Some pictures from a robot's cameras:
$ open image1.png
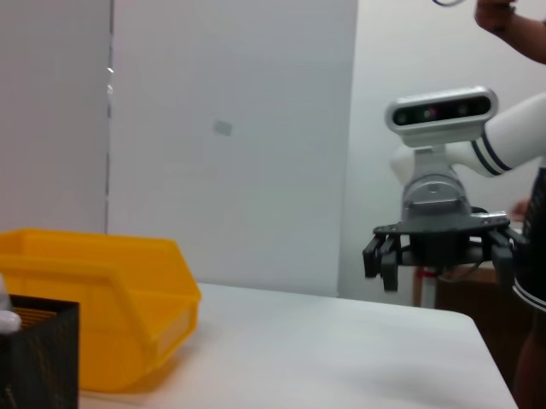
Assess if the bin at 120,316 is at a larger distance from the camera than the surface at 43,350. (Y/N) Y
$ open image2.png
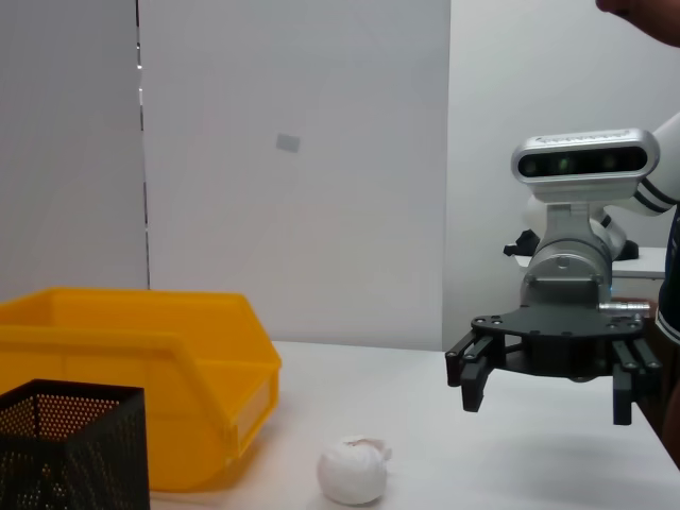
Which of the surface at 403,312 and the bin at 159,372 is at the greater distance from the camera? the surface at 403,312
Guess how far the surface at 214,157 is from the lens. around 87.9 centimetres
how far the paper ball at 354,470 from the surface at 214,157 around 54.4 centimetres
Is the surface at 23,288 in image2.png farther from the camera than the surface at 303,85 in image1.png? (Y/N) N
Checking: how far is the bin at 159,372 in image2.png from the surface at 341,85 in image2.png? around 50.9 centimetres
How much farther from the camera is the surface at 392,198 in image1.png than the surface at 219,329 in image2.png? 193.8 centimetres
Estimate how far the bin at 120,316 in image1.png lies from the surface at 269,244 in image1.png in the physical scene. around 44.5 centimetres
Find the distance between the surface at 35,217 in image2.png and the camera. around 68.0 centimetres
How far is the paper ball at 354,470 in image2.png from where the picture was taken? around 44.8 centimetres
